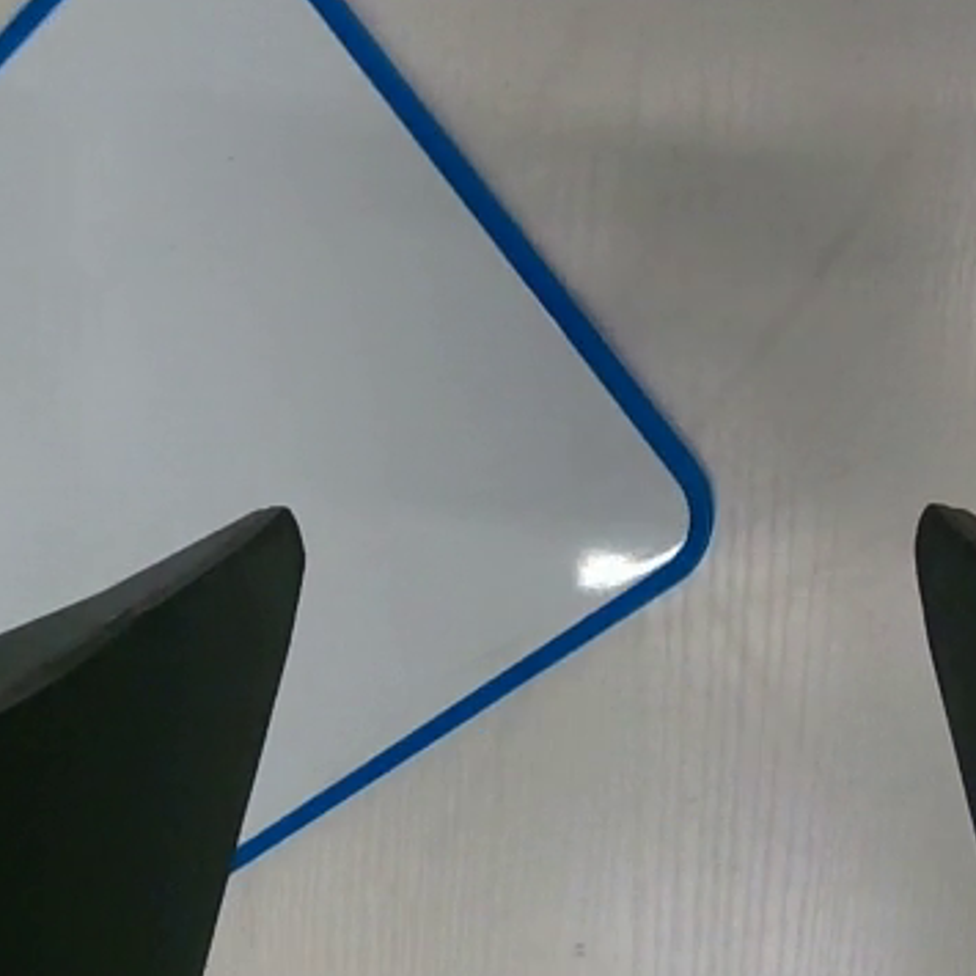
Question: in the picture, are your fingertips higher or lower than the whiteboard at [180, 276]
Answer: Lower.

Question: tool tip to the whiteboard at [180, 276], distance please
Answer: 17.9 centimeters.

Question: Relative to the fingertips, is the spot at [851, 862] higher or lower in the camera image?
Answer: Lower.

